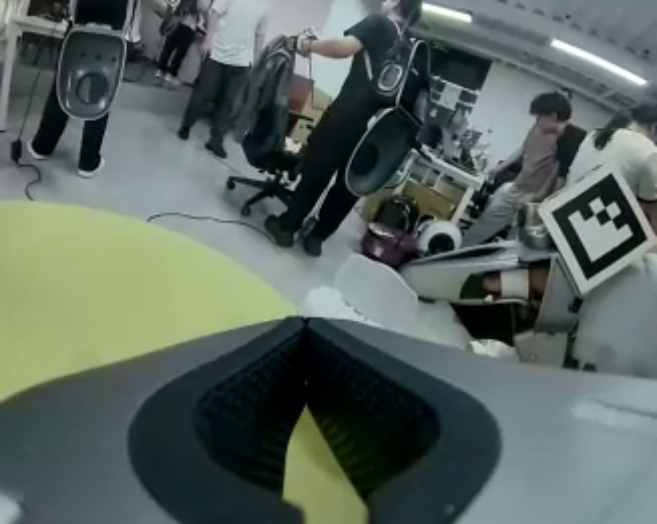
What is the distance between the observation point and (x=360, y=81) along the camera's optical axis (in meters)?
1.334

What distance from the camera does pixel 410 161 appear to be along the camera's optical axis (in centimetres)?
218.9

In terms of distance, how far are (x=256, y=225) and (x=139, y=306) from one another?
161.7 centimetres

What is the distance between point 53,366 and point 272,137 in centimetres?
167.2

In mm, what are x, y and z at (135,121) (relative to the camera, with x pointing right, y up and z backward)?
(-1853, 1261, -2334)

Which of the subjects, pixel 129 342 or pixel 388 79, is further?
pixel 388 79

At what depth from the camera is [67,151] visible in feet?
4.665

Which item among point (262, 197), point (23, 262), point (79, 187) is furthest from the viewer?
point (262, 197)

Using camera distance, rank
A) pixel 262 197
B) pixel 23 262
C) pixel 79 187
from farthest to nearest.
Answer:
1. pixel 262 197
2. pixel 79 187
3. pixel 23 262

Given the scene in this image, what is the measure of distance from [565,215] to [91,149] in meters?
1.909

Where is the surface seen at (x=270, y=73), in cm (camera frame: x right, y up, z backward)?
(-31.2, 101.8, -141.0)

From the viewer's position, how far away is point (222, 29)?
189.1 cm

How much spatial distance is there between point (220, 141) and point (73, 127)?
126.9 cm

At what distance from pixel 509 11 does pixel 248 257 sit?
4.073 metres

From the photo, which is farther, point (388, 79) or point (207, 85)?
point (207, 85)

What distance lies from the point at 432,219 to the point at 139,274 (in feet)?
7.047

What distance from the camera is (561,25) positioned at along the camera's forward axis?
2.414 metres

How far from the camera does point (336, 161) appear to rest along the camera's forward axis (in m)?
1.517

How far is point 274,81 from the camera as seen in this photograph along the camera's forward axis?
1430mm

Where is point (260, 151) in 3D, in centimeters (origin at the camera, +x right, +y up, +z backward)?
(-40.5, 64.5, -167.8)

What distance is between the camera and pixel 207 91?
7.328 ft

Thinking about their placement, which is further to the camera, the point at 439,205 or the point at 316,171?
the point at 439,205

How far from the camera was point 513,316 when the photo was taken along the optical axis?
0.237 metres
